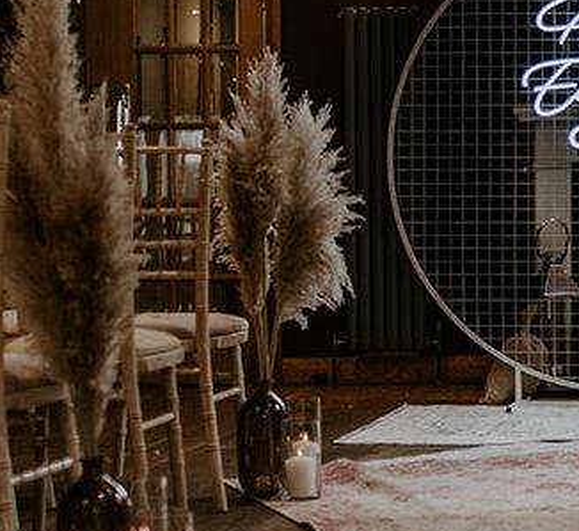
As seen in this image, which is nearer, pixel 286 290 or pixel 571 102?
pixel 286 290

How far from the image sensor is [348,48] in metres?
8.25

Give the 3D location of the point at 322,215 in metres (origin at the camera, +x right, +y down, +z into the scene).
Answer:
(0.09, -0.14, 4.90)

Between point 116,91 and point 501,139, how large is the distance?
77.5 inches

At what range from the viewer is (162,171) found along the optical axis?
8.65 m

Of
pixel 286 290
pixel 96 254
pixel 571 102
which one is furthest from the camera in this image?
pixel 571 102

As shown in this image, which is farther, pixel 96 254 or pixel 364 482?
pixel 364 482

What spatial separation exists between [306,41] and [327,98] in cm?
30

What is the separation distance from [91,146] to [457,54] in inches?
179

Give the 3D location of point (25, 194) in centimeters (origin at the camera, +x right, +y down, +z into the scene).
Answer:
(-49, -13, 321)

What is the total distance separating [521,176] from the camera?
7.92 metres

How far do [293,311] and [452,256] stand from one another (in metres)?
3.03

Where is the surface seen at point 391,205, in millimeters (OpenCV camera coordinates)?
(451, -266, 7529)

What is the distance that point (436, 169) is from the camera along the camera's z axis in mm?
7679

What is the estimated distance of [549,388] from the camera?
7.96 meters

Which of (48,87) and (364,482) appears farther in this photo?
(364,482)

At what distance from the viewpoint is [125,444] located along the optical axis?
16.4ft

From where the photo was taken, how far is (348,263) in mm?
8255

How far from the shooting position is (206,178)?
4.64 m

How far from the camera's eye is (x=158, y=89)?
28.1 feet

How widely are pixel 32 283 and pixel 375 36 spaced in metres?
5.25

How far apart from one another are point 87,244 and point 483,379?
17.5 feet

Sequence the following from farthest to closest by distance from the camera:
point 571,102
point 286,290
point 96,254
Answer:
1. point 571,102
2. point 286,290
3. point 96,254
